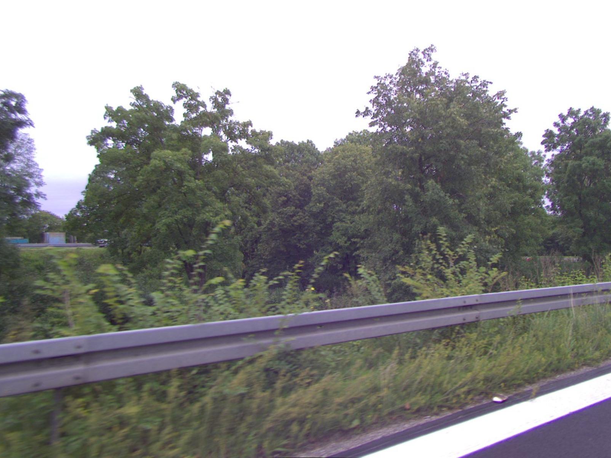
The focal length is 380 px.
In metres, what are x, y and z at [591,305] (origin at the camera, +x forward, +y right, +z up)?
(5.91, 4.57, -1.18)

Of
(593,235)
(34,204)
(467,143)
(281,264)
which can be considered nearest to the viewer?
(467,143)

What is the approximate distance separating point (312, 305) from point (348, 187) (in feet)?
38.3

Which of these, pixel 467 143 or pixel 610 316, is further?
pixel 467 143

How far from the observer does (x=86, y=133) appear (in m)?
19.1

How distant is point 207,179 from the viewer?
58.1 ft

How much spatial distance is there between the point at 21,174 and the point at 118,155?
5813 mm

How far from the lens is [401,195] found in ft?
36.0

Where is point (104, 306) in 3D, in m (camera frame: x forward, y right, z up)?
(24.27, -12.84, -4.76)

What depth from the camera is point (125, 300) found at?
81.5 feet

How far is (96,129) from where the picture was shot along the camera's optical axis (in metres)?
19.2

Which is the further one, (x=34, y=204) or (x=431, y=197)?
(x=34, y=204)

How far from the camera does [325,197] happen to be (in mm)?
33307

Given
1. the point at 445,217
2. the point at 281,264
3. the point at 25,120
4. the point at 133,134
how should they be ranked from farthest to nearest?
the point at 281,264
the point at 133,134
the point at 25,120
the point at 445,217

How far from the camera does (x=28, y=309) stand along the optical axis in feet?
76.4

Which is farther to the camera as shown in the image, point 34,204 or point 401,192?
point 34,204

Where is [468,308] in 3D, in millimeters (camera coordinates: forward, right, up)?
(4411, 1939, -901)

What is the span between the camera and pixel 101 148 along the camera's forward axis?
16.9m

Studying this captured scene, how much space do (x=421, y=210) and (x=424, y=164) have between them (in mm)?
1848

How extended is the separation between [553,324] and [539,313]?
530 millimetres

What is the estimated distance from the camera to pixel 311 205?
110 ft

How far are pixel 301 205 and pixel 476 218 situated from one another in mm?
23070

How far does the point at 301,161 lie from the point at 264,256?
373 inches
